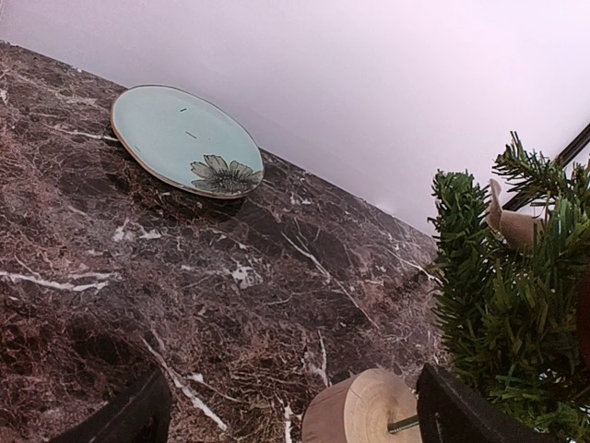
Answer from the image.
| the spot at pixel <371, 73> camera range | 44.8cm. |
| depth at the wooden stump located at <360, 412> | 20.0cm. |
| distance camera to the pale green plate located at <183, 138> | 35.3cm. |
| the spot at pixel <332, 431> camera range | 19.0cm. |
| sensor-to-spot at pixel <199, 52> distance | 38.2cm. |
